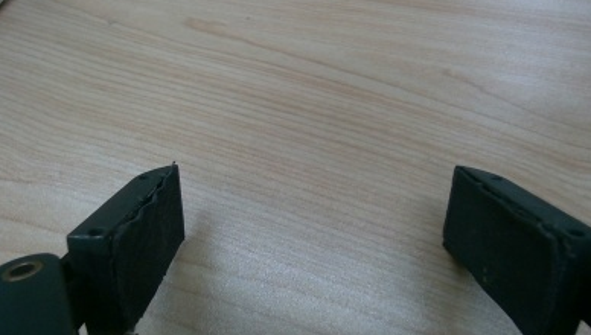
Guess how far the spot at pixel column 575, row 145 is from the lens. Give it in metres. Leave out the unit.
0.119
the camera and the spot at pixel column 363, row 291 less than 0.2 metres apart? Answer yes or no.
yes
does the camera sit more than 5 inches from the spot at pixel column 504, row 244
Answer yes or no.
no
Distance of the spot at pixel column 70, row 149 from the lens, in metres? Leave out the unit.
0.119
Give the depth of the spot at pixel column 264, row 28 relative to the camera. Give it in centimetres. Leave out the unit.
14.9
